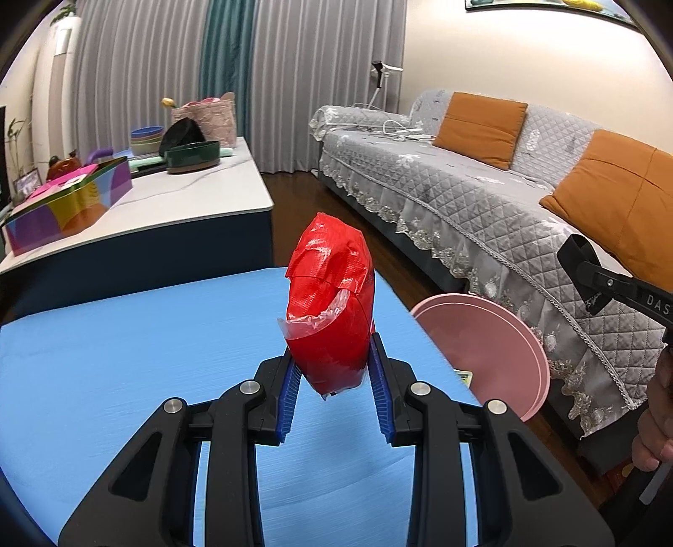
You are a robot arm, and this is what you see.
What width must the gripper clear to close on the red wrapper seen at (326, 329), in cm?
3.3 cm
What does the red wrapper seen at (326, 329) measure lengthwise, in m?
0.073 m
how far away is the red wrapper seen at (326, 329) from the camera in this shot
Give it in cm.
8.7 cm
